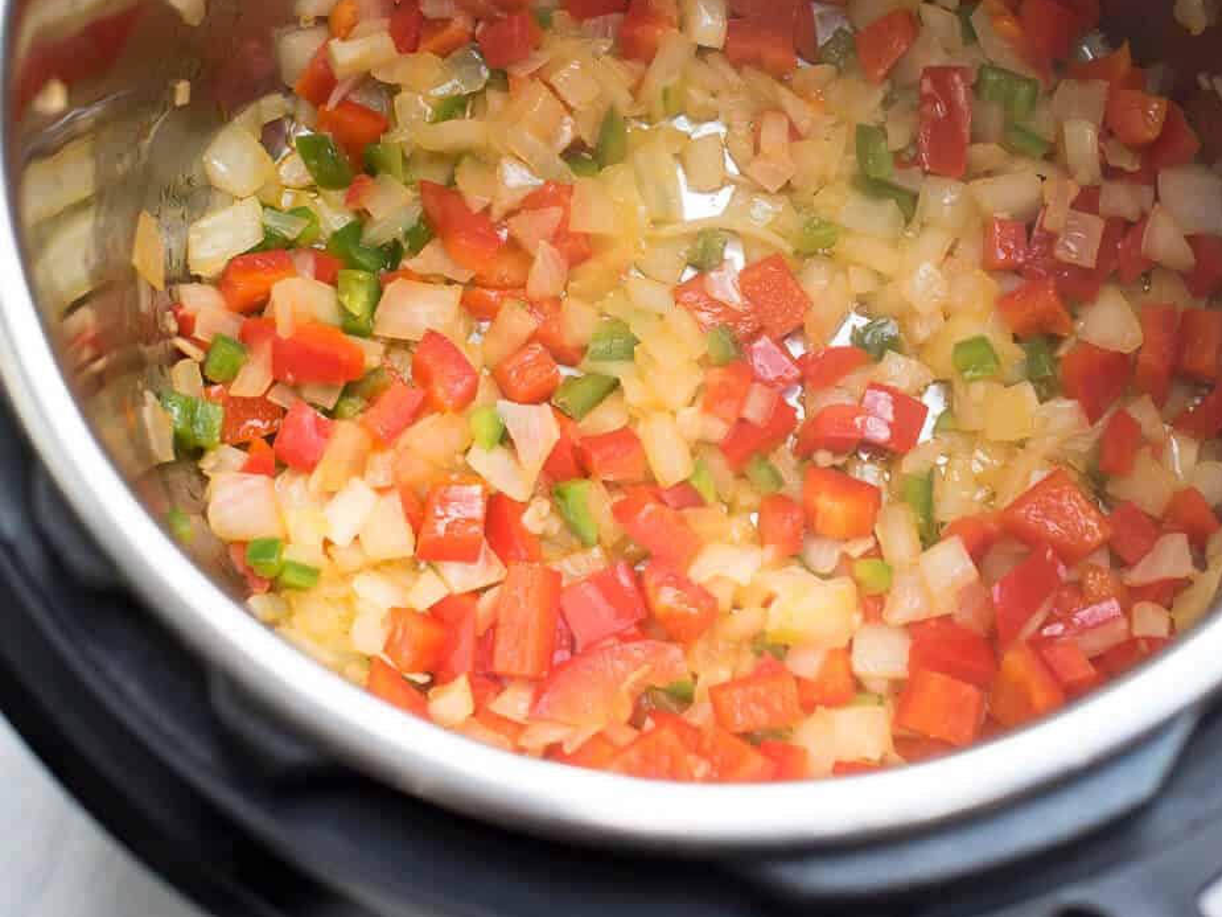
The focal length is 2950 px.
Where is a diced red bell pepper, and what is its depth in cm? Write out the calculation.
Position in the image: (607, 681)
Edge pixels: (531, 708), (681, 654)
Span in pixels = sqrt((681 - 531)^2 + (708 - 654)^2) = 159 px
Actual span ≈ 2.8 cm
Distance = focal length * actual span / span in pixels = 2950 * 2.8 / 159 = 51.9 cm
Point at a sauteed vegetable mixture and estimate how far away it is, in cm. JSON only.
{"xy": [708, 321], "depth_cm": 56.5}
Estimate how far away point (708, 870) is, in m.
0.41
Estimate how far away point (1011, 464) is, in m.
0.56
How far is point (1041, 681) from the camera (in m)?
0.52
